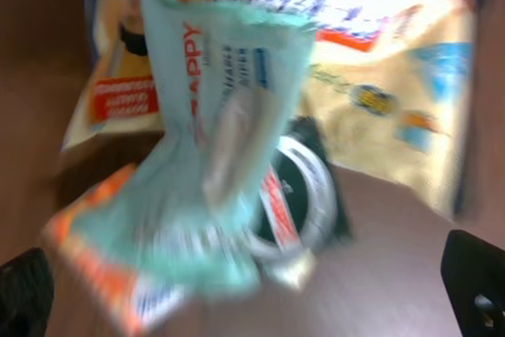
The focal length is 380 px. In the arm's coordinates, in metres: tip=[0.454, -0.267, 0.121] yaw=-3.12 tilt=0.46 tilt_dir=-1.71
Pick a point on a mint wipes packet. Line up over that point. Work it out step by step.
Mint wipes packet: pixel (229, 48)
Going straight down, the gripper lands at: (227, 229)
Error right in the image ≈ -0.001 m
Error up in the image ≈ 0.067 m
Image right, in the arm's axes = (cos(yaw), sin(yaw)) = (cos(-3.12), sin(-3.12)) = (-1.000, -0.022)
Image up, in the arm's axes = (-sin(yaw), cos(yaw)) = (0.022, -1.000)
Move = error right × image right + error up × image up = -0.001 × (-1.000, -0.022) + 0.067 × (0.022, -1.000) = (0.002, -0.067) m
Target = tip + move = (0.454, -0.267) + (0.002, -0.067) = (0.456, -0.334) m
Distance to move = √(0.002² + (-0.067)²) = 0.067 m
Lined up to begin with (within 0.02 m)? 0.067 ≥ 0.02, so no
